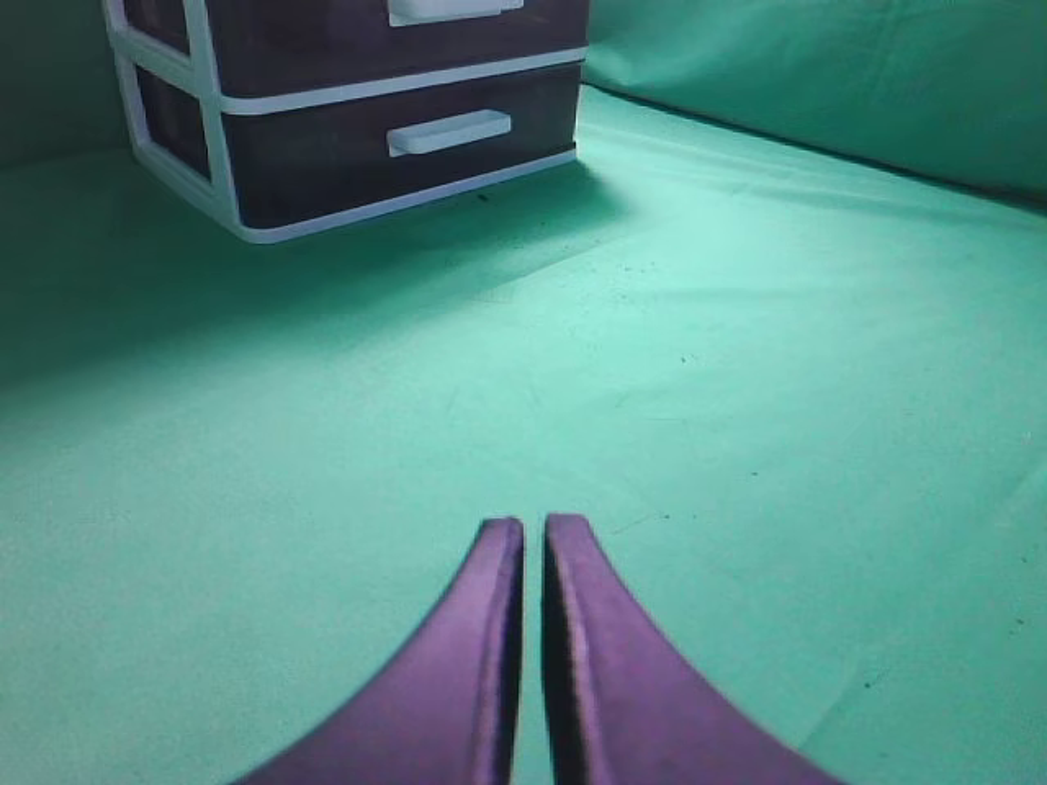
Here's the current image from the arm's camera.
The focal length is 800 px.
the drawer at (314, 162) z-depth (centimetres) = 58
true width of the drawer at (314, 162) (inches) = 3
